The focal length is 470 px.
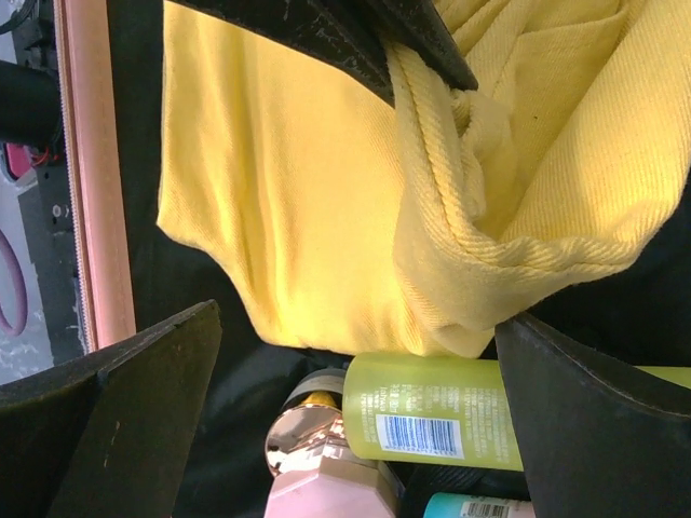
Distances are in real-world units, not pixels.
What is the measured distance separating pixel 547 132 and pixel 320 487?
17.0cm

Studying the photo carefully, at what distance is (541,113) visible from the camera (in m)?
0.159

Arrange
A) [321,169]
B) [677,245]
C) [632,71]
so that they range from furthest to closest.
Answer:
[321,169]
[677,245]
[632,71]

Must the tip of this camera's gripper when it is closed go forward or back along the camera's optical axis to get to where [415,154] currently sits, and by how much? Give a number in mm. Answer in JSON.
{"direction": "back", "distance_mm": 48}

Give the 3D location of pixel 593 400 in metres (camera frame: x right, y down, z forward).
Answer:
(0.043, 0.025, 0.079)

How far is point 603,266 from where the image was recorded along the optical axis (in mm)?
106

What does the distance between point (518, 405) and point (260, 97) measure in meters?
0.198

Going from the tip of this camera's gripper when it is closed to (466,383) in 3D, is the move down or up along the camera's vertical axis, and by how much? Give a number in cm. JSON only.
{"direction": "down", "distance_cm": 3.2}

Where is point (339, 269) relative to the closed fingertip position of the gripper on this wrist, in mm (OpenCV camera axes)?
(-6, -13, 89)

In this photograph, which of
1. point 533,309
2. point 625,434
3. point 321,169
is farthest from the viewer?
point 321,169

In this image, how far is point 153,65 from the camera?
0.807 feet

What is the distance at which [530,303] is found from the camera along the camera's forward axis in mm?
117

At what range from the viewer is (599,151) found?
12.6 centimetres

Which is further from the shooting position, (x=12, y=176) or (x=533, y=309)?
(x=12, y=176)

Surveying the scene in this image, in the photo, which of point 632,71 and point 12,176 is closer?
point 632,71

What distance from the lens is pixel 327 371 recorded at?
0.262 metres

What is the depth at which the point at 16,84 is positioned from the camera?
36.1cm

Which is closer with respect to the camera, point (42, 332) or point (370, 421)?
point (370, 421)

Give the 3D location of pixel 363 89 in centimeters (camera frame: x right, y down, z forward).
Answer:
(0.9, -8.2, 22.4)

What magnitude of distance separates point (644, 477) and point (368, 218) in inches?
6.87

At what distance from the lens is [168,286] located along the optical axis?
241 millimetres

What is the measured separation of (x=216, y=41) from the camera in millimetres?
243

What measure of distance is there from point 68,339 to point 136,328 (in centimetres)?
24.3

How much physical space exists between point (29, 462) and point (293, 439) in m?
0.170

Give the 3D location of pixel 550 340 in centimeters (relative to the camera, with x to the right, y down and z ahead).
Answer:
(4.8, 1.9, 10.6)

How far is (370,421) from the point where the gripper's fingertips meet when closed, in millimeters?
72

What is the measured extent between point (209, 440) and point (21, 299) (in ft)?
1.046
